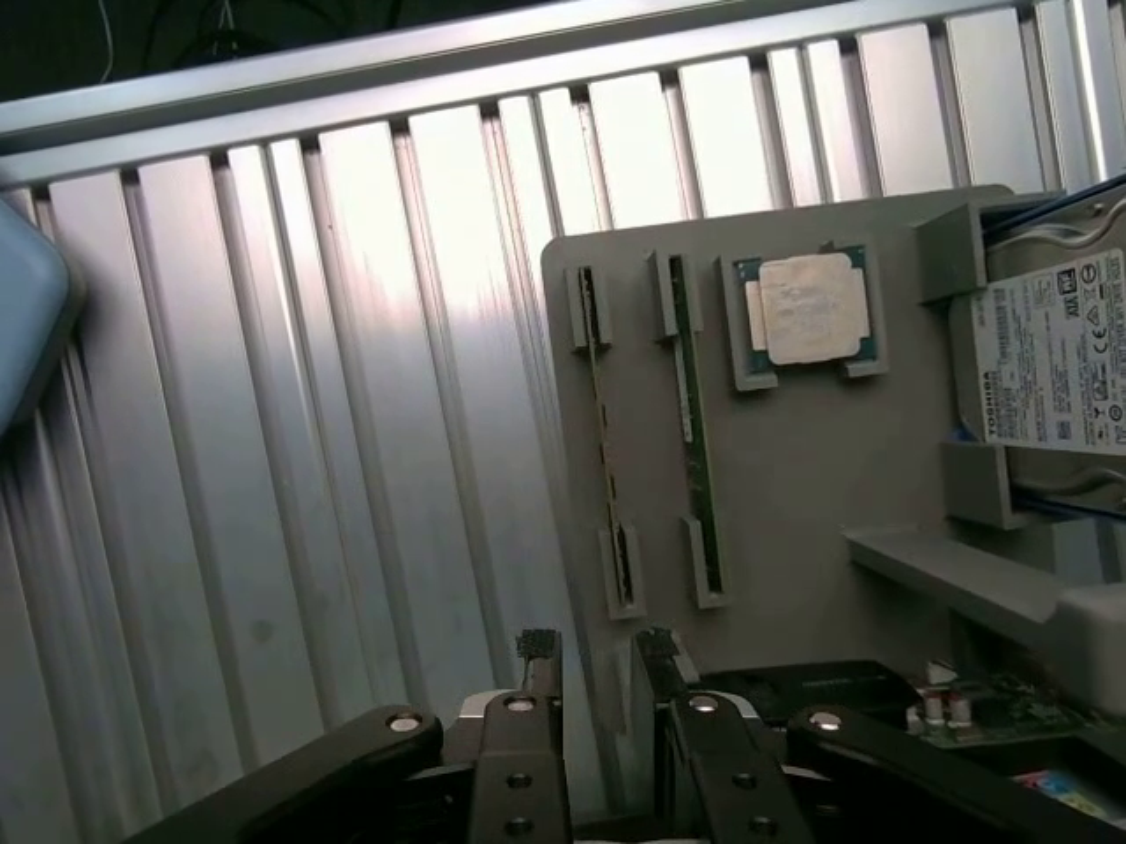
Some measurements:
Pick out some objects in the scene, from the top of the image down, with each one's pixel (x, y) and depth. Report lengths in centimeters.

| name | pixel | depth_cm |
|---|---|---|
| gray plastic holder | [950, 245] | 27.1 |
| gray plastic holder | [602, 329] | 27.3 |
| gray plastic holder | [745, 378] | 28.6 |
| green circuit board | [697, 465] | 28.5 |
| gray plastic holder | [975, 475] | 27.5 |
| green RAM stick | [623, 584] | 27.9 |
| gray plastic holder | [620, 609] | 27.8 |
| gray plastic holder | [1081, 632] | 16.8 |
| black plastic part | [870, 688] | 24.3 |
| green circuit board | [1005, 709] | 23.7 |
| black plastic part | [906, 779] | 8.5 |
| black plastic part | [331, 788] | 8.4 |
| black plastic part | [519, 790] | 8.2 |
| black plastic part | [745, 795] | 8.1 |

